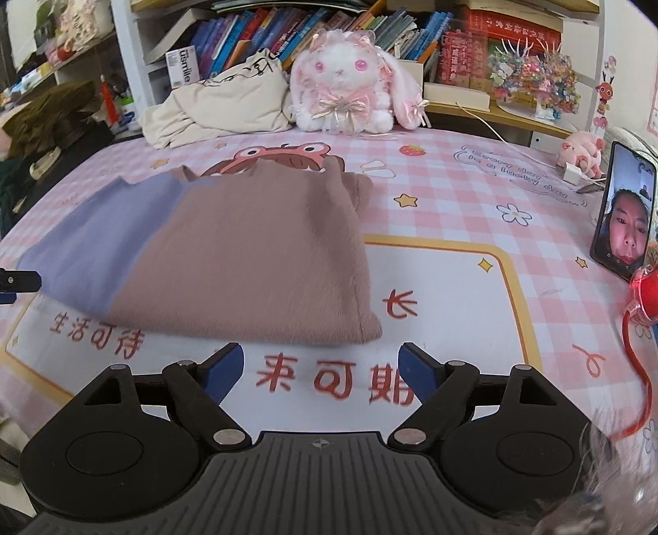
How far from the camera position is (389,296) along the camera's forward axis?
0.223 metres

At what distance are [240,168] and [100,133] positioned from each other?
0.580m

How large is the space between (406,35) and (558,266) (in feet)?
1.577

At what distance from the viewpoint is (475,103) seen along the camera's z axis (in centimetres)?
43.9

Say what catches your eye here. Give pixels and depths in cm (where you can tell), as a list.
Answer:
- pink checked bed sheet (452, 263): 24.2 cm
- phone (622, 210)
- plush rabbit (350, 82): 38.7 cm

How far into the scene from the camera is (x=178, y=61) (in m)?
0.477

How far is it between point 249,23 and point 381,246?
55.5cm

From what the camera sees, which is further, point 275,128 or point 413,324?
point 275,128

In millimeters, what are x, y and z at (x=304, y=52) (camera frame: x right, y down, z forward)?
(-23, -358, 402)

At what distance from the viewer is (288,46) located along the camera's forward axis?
1.581 feet

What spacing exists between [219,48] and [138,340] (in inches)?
24.04

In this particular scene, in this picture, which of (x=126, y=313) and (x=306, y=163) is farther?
(x=306, y=163)

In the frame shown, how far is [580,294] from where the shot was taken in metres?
0.204

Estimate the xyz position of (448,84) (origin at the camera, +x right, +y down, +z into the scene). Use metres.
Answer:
(0.245, -0.357, 0.461)

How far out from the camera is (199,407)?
6.6 centimetres

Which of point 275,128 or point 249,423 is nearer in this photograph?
point 249,423

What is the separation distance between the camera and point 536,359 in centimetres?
17.1

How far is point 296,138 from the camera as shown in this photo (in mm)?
452
